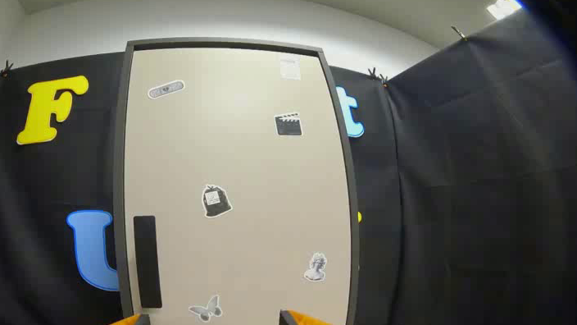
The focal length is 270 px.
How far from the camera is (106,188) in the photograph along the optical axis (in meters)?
0.69

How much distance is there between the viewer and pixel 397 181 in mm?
1204

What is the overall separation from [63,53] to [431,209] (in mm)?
1727

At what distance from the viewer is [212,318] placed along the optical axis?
1.079ft

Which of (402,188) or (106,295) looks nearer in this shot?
(106,295)

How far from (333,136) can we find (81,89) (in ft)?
2.88

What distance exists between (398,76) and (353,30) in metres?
0.54

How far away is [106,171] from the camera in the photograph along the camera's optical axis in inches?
27.70

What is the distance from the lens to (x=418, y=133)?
1.12 metres

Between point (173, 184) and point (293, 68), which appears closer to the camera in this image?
point (173, 184)

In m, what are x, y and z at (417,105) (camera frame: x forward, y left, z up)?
(1.119, -0.610, 0.315)

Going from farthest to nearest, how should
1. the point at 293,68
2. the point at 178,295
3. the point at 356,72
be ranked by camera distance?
1. the point at 356,72
2. the point at 293,68
3. the point at 178,295

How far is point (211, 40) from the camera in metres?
0.45

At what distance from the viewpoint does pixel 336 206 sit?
442 mm

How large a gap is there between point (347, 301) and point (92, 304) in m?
0.76

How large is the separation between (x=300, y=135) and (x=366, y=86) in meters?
1.04

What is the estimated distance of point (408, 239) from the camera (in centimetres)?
107.7

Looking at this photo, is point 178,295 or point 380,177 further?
point 380,177

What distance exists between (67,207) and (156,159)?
56.6 cm

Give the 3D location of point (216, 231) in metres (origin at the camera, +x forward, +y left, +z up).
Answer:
(0.367, 0.102, -0.114)

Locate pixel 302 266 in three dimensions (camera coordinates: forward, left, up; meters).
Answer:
(0.397, -0.028, -0.184)

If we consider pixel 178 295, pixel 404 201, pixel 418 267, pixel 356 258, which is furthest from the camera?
pixel 404 201

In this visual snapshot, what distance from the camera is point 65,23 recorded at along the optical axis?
807 mm
